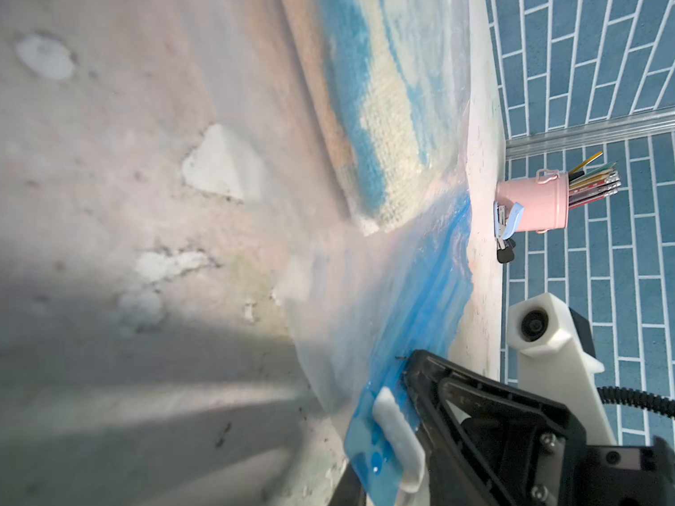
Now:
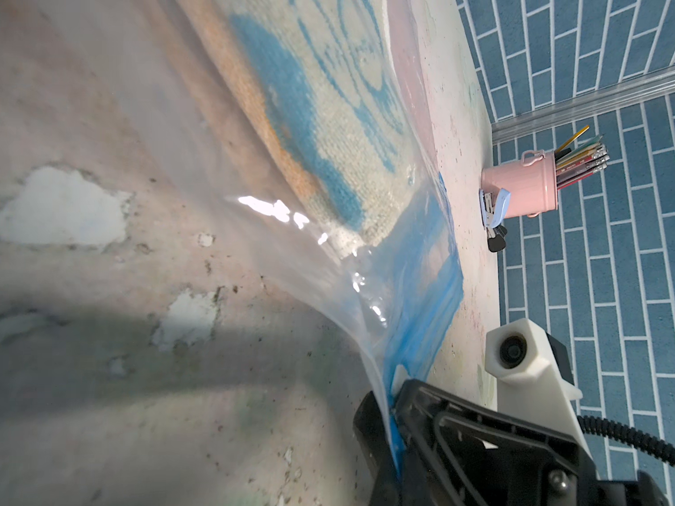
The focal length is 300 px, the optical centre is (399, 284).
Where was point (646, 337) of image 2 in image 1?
[640, 359]
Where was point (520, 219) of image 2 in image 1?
[526, 235]
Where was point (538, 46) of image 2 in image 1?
[558, 72]
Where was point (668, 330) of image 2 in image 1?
[661, 354]
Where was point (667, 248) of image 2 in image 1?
[665, 276]
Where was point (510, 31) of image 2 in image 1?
[534, 54]
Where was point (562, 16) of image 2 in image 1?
[584, 46]
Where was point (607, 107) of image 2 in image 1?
[616, 136]
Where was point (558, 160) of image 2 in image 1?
[571, 181]
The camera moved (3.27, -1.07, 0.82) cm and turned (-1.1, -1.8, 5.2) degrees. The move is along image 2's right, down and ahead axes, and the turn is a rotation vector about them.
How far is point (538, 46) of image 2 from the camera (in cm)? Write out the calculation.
Same point in image 1: (558, 72)
Lens distortion: small, but non-square pixels can throw off triangulation
Depth ≈ 54.7 cm
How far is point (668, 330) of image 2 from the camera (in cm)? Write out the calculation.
Same point in image 1: (661, 354)
Lens distortion: small
Corrected for the turn = (661, 354) rotated by (1.1, 1.8, -5.2) degrees = (682, 325)
Parallax in x = 682 − 668 = 14 px
Pixels from centre = 682 − 399 = 283 px
Depth = (focal length × move right − pixels from centre × move ahead) ÷ parallax = (300 × 3.27 − 283 × 0.82) ÷ 14 = (981 − 232.06) ÷ 14 = 748.94 ÷ 14 = 53.5 cm
